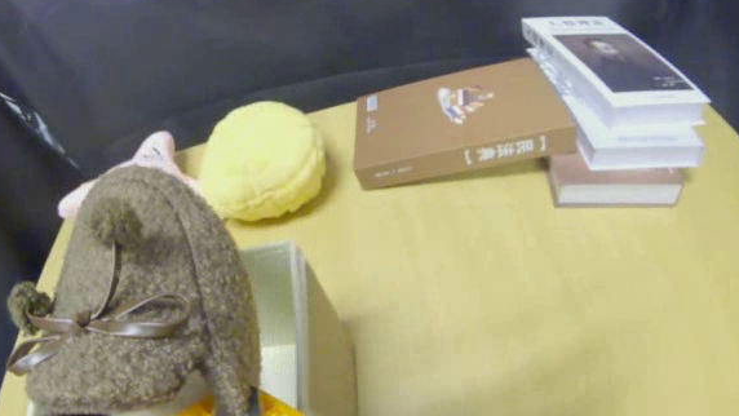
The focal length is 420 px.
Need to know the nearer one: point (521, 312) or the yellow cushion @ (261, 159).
Point (521, 312)

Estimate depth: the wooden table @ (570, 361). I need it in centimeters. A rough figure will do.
About 32 cm

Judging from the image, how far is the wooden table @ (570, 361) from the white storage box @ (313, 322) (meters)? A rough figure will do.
About 0.24 m

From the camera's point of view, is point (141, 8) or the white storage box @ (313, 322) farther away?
Point (141, 8)

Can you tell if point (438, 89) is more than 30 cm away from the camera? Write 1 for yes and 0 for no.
1

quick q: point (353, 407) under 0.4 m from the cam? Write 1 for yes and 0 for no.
1

